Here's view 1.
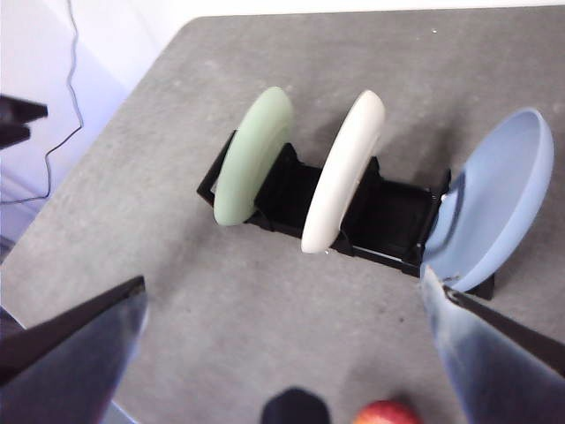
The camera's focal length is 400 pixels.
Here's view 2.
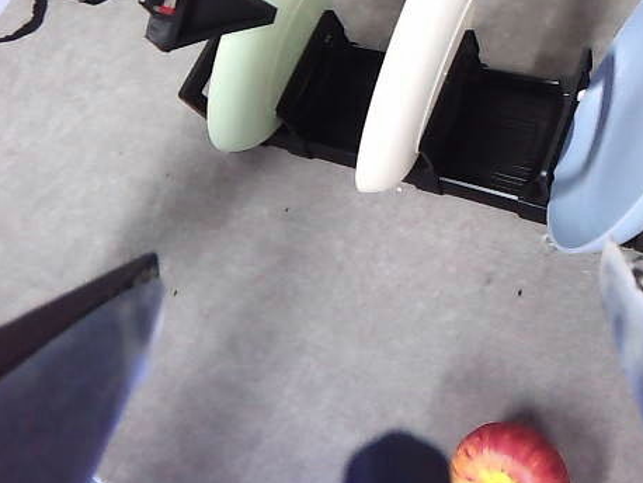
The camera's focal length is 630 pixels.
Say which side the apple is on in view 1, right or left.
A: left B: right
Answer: B
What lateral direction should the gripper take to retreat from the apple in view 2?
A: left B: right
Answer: A
